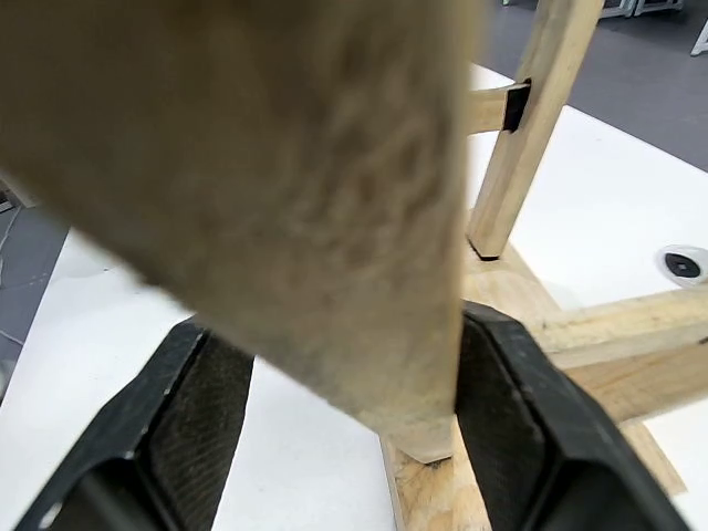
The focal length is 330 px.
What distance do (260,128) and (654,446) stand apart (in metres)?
0.265

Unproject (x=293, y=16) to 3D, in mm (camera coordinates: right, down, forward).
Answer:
(-6, -27, 33)

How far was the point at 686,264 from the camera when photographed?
28.2 cm

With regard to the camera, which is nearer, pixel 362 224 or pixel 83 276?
pixel 362 224

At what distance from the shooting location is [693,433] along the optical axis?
194 millimetres

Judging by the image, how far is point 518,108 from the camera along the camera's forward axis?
0.213 meters

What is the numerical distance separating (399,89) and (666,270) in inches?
14.15

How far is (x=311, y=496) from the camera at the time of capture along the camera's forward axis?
0.196 metres

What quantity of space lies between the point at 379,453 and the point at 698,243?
337 mm

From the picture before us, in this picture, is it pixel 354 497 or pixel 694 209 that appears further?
pixel 694 209

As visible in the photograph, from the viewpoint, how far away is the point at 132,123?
0.035 metres

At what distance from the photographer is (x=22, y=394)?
0.262 metres

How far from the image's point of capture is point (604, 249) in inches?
11.91

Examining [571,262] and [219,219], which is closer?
[219,219]

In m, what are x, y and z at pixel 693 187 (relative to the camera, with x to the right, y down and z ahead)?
(0.360, -0.104, 0.348)

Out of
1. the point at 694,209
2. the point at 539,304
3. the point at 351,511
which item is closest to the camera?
the point at 351,511

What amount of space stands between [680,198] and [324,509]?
438mm

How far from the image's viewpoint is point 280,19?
0.033 meters

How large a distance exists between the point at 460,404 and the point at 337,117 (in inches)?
2.59

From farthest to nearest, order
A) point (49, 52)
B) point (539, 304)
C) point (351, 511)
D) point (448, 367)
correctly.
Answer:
1. point (539, 304)
2. point (351, 511)
3. point (448, 367)
4. point (49, 52)

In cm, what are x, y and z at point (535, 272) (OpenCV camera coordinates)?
(16.1, -1.2, 29.2)

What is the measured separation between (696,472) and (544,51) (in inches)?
9.81

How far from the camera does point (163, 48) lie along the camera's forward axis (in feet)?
0.106
